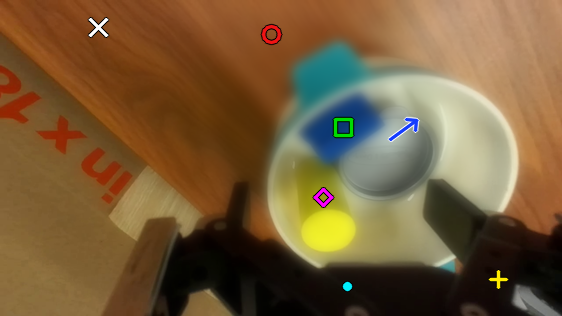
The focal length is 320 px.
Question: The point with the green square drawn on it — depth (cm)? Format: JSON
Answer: {"result_cm": 17.0}

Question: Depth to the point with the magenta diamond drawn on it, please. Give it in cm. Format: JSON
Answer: {"result_cm": 17.9}

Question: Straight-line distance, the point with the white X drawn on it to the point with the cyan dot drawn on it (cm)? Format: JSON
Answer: {"result_cm": 19.8}

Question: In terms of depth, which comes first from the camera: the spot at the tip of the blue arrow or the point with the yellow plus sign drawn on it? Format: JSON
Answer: {"result": "point with the yellow plus sign drawn on it"}

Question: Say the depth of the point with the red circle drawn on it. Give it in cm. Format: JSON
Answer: {"result_cm": 19.0}

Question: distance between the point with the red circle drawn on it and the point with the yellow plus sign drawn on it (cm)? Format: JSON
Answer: {"result_cm": 16.2}

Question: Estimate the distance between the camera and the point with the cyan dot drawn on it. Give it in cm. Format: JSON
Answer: {"result_cm": 7.8}

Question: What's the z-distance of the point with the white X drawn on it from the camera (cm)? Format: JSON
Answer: {"result_cm": 19.0}

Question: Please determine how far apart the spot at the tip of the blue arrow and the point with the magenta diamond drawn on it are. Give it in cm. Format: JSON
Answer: {"result_cm": 8.0}

